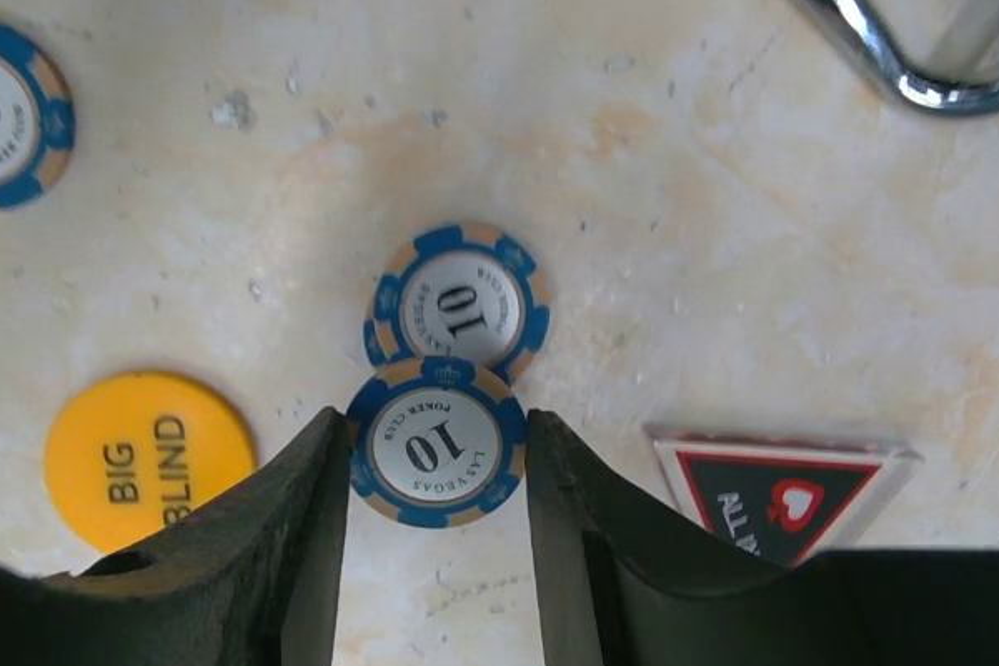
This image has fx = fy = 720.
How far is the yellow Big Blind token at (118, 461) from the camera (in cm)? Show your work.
Actual size ≈ 4.8 cm
Opposite edges: (51, 495), (230, 406)
Apparent size = √((230 - 51)² + (495 - 406)²) = 200 px
Depth = focal length × actual size / apparent size = 720 × 4.8 / 200 = 17.3 cm
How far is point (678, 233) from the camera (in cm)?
16.9
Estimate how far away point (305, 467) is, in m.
0.11
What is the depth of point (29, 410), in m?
0.17
